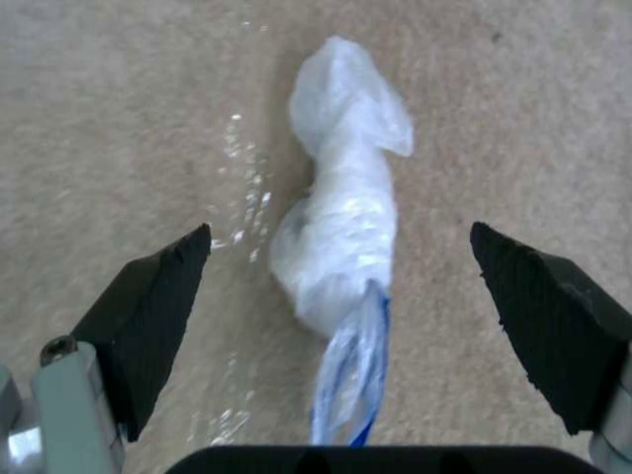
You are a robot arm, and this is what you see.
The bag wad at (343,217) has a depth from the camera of 16.1 cm.
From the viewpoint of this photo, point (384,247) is 16.8 cm away.
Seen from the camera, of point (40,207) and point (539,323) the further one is point (40,207).
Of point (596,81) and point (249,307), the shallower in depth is point (249,307).
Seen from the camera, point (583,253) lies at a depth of 27.2 cm.
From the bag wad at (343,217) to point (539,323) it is 9.1 cm.
